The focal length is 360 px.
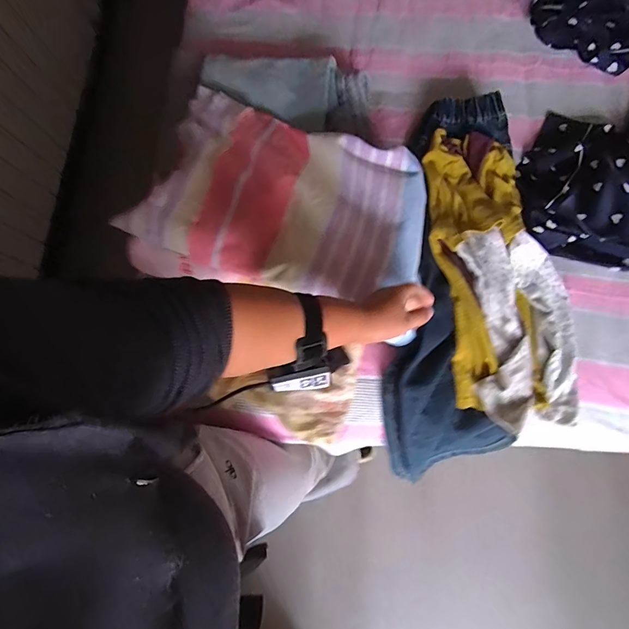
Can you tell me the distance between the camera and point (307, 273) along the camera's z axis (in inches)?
19.64

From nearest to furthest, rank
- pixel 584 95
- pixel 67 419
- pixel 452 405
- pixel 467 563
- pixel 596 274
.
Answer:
pixel 67 419, pixel 452 405, pixel 596 274, pixel 584 95, pixel 467 563

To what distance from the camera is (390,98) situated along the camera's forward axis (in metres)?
0.738

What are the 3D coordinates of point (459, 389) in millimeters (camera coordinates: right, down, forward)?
(227, 118, 570)

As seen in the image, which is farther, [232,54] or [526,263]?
[232,54]

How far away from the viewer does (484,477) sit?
109.6 centimetres

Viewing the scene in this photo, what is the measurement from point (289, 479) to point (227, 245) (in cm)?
42.0

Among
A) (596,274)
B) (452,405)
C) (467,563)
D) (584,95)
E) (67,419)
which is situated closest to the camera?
(67,419)

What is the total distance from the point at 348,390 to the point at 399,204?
0.963ft

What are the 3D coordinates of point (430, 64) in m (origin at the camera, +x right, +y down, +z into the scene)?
(0.240, -0.517, 0.755)

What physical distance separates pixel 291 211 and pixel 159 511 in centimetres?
41.6

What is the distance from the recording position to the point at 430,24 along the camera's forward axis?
2.565 ft

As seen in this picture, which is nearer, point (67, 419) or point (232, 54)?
point (67, 419)

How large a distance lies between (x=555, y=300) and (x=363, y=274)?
35.7 cm

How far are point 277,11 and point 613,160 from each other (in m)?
0.735

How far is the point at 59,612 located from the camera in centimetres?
14.2

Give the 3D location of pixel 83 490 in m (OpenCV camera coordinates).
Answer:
(-0.101, 0.077, 0.160)

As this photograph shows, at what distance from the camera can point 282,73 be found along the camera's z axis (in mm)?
664

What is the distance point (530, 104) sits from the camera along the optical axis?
728mm

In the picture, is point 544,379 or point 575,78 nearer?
point 544,379

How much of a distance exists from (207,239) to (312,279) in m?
0.171

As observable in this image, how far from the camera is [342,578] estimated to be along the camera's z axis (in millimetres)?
1074

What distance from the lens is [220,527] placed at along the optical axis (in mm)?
266
